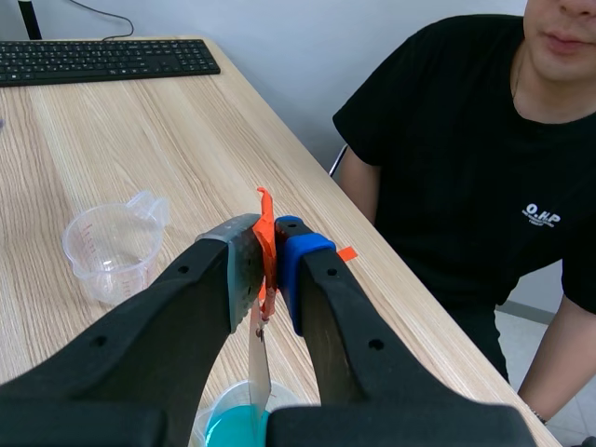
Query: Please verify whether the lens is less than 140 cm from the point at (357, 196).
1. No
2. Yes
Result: 2.
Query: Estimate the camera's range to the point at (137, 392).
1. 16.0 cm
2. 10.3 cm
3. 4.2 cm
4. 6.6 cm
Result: 4.
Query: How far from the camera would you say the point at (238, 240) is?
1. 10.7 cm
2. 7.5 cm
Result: 1.
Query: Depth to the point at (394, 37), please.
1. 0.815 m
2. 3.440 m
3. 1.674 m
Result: 1.
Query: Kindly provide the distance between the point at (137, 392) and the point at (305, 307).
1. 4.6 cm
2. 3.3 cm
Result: 1.
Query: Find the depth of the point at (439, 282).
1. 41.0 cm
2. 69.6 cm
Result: 2.
